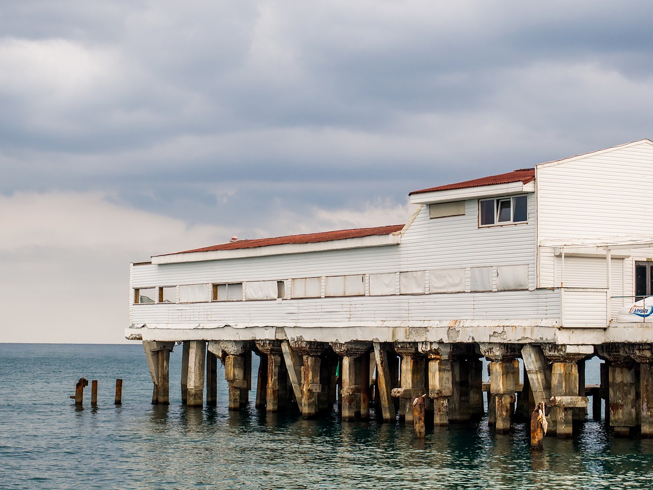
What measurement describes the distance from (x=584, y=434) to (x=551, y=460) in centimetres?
820

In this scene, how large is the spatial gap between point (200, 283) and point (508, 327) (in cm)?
1982

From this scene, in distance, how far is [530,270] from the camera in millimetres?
37597

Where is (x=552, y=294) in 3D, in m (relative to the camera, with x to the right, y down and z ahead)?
(8.05, 1.76, 36.50)

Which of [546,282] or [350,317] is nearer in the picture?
[546,282]

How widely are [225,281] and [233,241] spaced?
9.26 m

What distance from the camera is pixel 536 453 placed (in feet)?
116

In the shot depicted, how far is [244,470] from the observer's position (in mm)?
34617

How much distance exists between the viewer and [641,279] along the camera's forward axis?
40244 mm

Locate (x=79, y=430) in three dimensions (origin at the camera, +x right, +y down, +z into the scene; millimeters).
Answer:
(-11445, 8625, 47720)

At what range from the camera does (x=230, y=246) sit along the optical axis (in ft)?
180

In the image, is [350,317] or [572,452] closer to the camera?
[572,452]

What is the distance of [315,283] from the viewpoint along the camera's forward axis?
46318mm

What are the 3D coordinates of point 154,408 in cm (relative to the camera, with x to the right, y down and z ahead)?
(-929, 884, 5558)

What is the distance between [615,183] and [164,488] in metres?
20.5

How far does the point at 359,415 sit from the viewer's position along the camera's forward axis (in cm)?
4630

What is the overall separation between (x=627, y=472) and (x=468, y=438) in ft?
25.9

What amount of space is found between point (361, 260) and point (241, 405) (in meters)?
11.9

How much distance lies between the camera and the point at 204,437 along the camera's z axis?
42.3 meters

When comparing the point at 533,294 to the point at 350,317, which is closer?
the point at 533,294

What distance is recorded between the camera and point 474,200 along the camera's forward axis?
40048 millimetres
